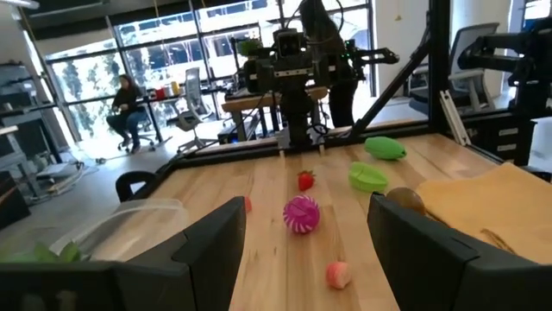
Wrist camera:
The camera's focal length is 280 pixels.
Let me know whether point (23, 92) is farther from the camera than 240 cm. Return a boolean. true
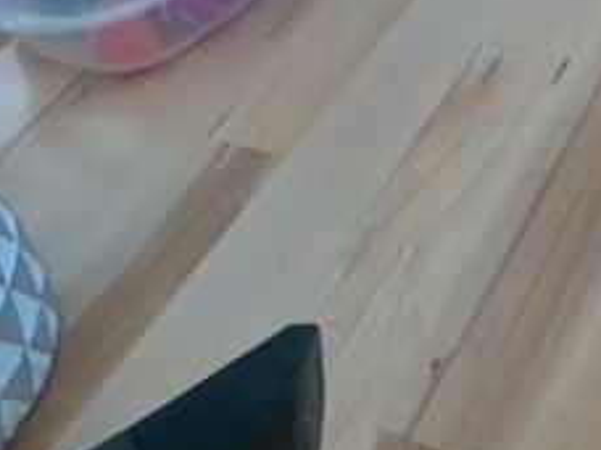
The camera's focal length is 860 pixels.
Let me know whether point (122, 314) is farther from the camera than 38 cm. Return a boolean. false
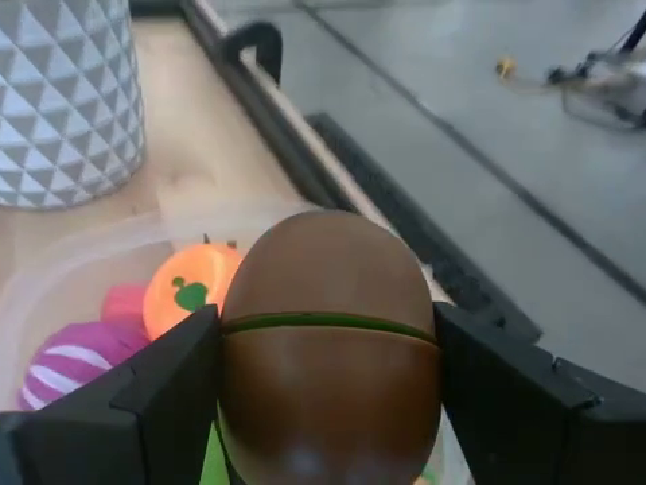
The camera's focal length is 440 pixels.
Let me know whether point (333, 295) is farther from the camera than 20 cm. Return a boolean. false
